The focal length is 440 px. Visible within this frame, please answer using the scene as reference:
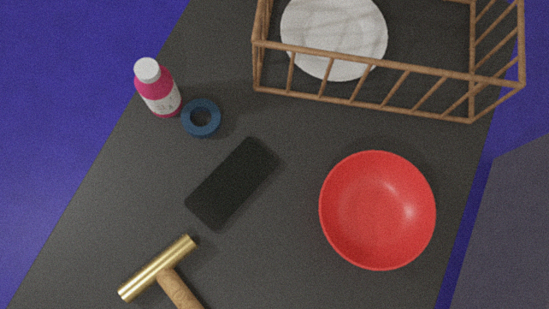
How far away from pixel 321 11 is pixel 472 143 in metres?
0.332

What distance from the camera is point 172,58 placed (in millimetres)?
704

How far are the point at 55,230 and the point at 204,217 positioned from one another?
7.96 inches

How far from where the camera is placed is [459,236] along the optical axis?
1.312 m

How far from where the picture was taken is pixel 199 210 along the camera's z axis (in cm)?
63.8

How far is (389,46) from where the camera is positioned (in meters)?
0.722

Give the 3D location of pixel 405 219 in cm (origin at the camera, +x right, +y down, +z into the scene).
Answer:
(19.5, 9.7, 64.0)

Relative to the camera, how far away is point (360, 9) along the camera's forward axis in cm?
72.6

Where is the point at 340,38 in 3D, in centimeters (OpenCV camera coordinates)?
(11.0, -19.2, 71.8)

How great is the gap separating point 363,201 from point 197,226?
0.799ft

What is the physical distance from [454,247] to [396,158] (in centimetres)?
82.2

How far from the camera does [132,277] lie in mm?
601

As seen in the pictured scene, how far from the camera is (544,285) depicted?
2.867ft

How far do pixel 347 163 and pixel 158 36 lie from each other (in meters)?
1.026

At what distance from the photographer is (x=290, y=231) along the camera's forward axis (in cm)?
64.3

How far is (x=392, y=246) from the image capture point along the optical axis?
62.5cm

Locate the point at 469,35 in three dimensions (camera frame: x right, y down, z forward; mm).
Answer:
(338, -206, 727)
